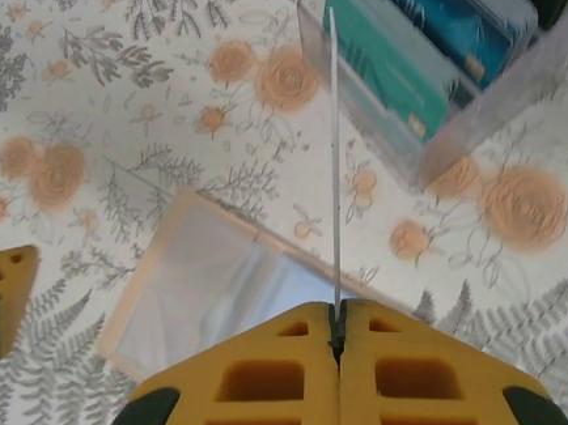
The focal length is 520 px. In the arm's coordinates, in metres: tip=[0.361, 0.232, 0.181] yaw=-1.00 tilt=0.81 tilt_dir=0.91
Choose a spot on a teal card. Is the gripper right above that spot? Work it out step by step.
Teal card: at (388, 71)
Going straight down, the gripper lands at: (454, 308)
Gap right in the picture ≈ -0.016 m
Gap up in the picture ≈ 0.103 m
Picture right, in the arm's axes = (cos(yaw), sin(yaw)) = (cos(-1.00), sin(-1.00)) = (0.540, -0.841)
Picture up, in the arm's axes = (-sin(yaw), cos(yaw)) = (0.841, 0.540)
Move = gap right · picture right + gap up · picture up = -0.016 · (0.540, -0.841) + 0.103 · (0.841, 0.540) = (0.078, 0.069) m
New position = tip + move = (0.361, 0.232) + (0.078, 0.069) = (0.439, 0.301) m
Distance to move = √(0.078² + 0.069²) = 0.104 m
Lined up (within 0.02 m)? 0.104 ≥ 0.02, so no
